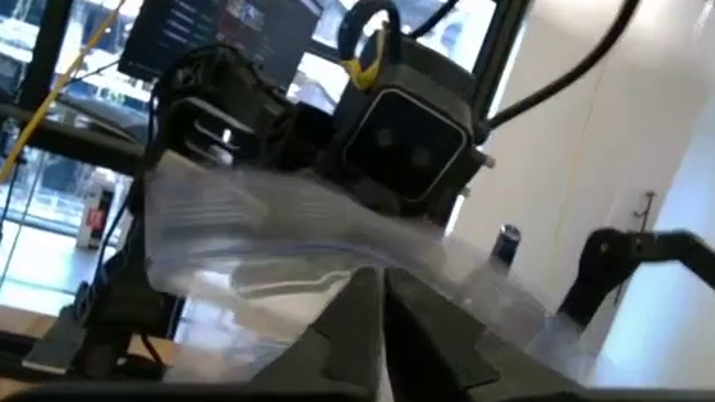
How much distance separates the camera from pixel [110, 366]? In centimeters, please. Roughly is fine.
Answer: About 60 cm.
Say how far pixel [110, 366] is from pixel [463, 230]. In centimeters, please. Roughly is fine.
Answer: 282 cm or so.
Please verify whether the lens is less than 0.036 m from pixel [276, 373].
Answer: No
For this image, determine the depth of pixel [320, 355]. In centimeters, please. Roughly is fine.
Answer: The depth is 6 cm.
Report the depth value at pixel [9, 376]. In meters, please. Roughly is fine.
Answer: Pixel [9, 376] sits about 0.56 m away.
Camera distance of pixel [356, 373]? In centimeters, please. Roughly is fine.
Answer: Roughly 6 cm from the viewpoint.
